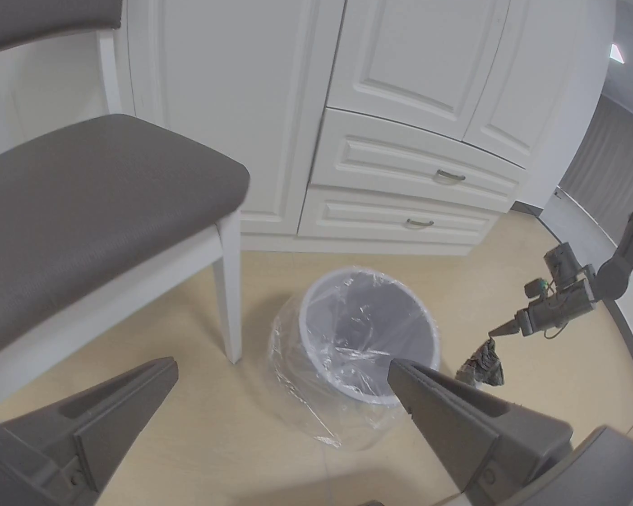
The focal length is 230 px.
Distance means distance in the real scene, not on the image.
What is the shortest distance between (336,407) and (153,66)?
0.65 metres

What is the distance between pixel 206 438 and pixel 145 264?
0.41m

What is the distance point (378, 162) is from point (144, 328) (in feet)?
2.29

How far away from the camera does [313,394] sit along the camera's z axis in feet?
0.94

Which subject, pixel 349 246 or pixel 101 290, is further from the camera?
pixel 349 246

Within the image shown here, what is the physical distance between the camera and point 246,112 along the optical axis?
1.362 ft

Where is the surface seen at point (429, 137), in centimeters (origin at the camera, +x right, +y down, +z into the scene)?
(28.7, -27.9, 52.2)

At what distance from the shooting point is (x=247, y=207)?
0.59m

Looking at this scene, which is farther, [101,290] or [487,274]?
[487,274]

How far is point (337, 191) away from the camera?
23.82 inches

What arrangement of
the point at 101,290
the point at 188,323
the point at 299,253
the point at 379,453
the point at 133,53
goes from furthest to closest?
the point at 299,253, the point at 188,323, the point at 379,453, the point at 133,53, the point at 101,290

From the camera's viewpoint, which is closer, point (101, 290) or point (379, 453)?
point (101, 290)

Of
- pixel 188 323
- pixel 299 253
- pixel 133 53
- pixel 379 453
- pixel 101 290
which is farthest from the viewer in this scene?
pixel 299 253

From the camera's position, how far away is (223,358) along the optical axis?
467 millimetres

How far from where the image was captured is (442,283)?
0.82m

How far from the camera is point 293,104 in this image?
1.399 feet

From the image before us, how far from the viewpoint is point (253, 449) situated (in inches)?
14.01

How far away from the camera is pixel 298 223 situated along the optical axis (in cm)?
65.9

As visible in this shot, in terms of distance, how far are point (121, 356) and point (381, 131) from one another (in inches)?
30.81

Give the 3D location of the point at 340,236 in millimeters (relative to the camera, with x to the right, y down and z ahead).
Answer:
(76, -50, 734)

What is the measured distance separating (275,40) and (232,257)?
1.321 feet

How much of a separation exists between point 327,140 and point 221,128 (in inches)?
9.08

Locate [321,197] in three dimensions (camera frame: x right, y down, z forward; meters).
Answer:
(0.016, -0.146, 0.609)
